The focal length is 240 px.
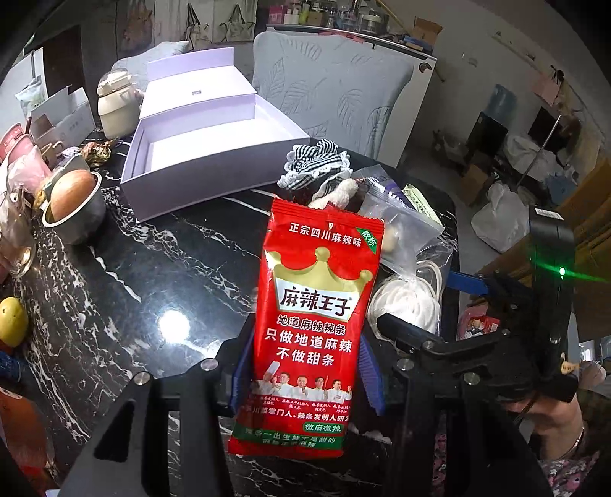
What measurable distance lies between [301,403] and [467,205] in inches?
85.91

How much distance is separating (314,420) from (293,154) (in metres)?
0.236

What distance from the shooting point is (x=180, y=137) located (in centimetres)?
33.1

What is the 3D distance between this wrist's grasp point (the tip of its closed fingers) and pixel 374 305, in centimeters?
7.8

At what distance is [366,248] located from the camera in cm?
11.3

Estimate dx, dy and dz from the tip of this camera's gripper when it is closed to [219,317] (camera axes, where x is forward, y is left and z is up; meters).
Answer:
(0.045, 0.067, -0.012)

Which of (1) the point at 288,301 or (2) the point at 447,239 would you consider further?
(2) the point at 447,239

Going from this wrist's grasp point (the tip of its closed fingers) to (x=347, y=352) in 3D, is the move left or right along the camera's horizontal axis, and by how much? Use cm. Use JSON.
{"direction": "right", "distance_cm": 1.9}

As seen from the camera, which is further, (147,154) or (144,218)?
(147,154)

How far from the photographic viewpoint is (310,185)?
205 millimetres

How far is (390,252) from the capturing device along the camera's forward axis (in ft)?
0.607

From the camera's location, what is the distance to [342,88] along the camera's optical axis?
0.486m

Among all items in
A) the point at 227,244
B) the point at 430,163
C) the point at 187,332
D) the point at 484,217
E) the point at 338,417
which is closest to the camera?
the point at 338,417

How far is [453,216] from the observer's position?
29.7 centimetres

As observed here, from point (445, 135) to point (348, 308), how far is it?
272.9 cm

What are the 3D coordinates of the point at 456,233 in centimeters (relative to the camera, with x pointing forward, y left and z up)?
(27.6, -21.1, 3.5)

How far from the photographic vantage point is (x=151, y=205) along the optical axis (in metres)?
0.213

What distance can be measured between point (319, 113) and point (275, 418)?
0.637m

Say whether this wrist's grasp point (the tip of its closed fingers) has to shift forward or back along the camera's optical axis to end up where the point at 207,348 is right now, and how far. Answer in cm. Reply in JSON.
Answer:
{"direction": "forward", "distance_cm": 2.8}

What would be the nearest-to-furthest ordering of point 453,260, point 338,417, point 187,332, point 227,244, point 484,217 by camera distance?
1. point 338,417
2. point 187,332
3. point 227,244
4. point 453,260
5. point 484,217

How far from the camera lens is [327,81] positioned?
486 millimetres

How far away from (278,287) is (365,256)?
0.045 metres

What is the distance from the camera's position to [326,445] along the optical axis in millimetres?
85

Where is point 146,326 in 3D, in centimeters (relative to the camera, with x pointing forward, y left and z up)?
(15.9, 13.3, -5.7)

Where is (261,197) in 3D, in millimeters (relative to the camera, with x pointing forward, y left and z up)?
(262, 50, 71)

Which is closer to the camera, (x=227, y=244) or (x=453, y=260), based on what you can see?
(x=227, y=244)

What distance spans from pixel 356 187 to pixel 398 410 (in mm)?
189
